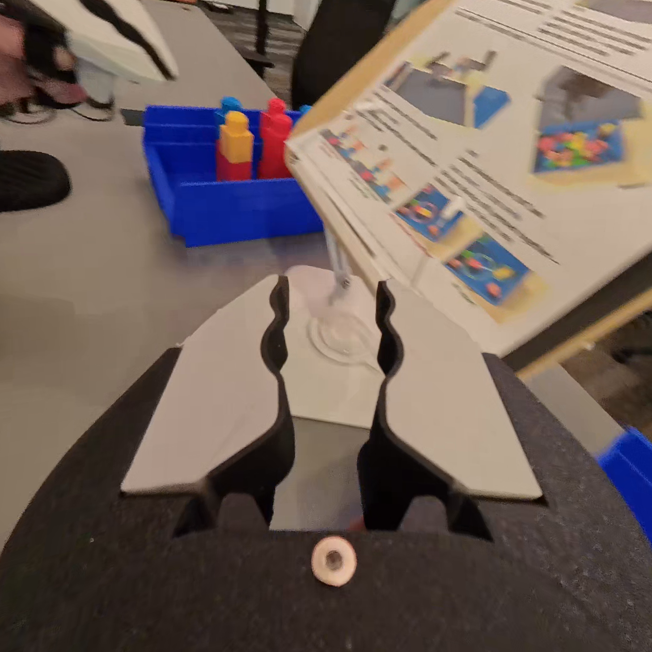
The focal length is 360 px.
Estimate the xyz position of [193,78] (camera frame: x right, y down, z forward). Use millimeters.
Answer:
(-361, -680, 967)

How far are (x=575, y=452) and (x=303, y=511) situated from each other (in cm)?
28.6

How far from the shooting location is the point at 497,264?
0.752 feet

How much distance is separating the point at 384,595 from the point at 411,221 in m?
0.256

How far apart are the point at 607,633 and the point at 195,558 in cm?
5.2

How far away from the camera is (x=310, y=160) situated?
32.9cm

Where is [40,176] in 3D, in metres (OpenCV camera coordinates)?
(-0.385, -0.204, 0.487)

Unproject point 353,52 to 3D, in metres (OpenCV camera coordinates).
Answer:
(0.094, -0.893, 1.137)

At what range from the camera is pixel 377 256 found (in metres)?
0.262

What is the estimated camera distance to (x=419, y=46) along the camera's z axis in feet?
1.064

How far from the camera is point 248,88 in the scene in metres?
1.009

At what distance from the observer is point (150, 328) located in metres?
0.396

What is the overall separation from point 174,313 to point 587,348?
184.4cm

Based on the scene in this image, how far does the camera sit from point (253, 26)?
3.942 meters

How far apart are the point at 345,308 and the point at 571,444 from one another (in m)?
0.398

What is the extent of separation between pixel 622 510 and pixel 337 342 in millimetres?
365

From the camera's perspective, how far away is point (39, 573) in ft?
0.174

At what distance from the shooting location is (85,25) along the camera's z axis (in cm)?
22.7
